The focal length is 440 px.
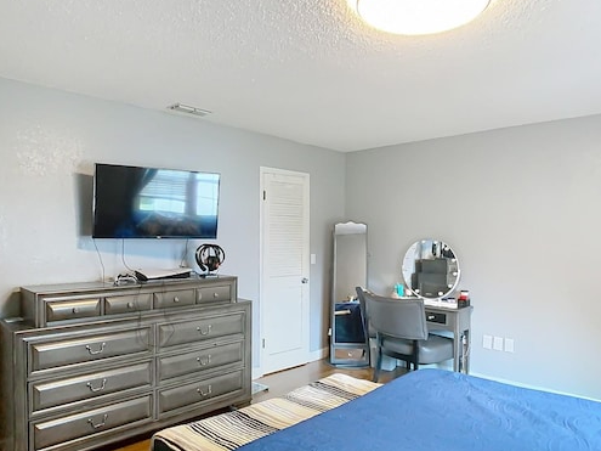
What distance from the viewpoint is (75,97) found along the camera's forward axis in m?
3.15

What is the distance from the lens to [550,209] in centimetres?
385

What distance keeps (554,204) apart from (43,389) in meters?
4.05

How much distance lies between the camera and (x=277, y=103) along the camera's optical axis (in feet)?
11.1

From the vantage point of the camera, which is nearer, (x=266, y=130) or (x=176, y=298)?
(x=176, y=298)

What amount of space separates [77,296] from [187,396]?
106 cm

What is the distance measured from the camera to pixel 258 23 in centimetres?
211

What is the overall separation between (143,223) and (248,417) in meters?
1.79

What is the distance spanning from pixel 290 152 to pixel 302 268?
4.09 feet

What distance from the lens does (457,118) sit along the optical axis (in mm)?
3794

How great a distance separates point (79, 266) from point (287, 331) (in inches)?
88.2

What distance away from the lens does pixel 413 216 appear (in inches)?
187

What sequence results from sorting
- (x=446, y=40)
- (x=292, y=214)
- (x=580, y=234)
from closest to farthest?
(x=446, y=40) < (x=580, y=234) < (x=292, y=214)

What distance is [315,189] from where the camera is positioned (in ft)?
16.4

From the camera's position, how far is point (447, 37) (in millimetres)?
2235

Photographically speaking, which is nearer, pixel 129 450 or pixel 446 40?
pixel 446 40

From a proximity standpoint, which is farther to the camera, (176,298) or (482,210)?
(482,210)

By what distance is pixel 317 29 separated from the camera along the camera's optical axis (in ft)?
7.12

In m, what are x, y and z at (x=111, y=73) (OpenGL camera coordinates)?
(-1.17, 0.93, -2.76)

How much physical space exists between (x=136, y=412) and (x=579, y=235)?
3686mm

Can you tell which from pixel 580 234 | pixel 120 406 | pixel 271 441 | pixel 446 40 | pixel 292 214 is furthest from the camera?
pixel 292 214

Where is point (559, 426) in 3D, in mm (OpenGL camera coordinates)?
(1059, -821, -1782)

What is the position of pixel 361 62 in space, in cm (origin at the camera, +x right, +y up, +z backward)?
(34, 92, -256)
